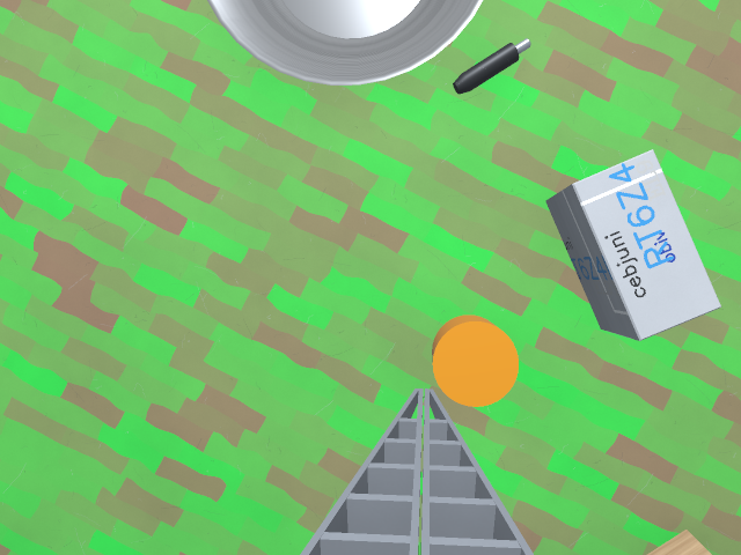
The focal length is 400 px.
- The plug, left of the hand or right of it?
- Right.
- Are the gripper fingertips closer than 10 in to the box at (632, 250)? Yes or no?
- Yes.
- How far apart are the fingertips and the cylinder?
- About 2.8 in.
